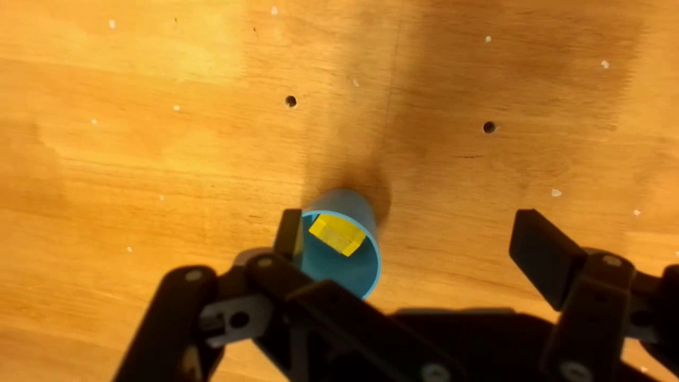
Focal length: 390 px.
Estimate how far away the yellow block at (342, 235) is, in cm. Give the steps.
Real span ≈ 3.9 cm
Endpoints: (317, 218), (358, 246)
Apparent span = √((358 − 317)² + (246 − 218)²) = 50 px
Depth = focal length × real span / apparent span = 390 × 3.9 / 50 = 30.4 cm
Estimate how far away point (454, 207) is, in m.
0.330
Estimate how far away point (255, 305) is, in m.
0.113
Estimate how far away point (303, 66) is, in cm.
31.9
